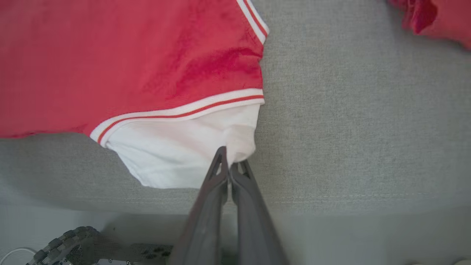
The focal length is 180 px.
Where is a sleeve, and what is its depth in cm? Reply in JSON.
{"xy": [177, 154], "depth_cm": 15.3}
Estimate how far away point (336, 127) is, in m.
0.177
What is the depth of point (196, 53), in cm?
18.5
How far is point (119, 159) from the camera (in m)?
0.194
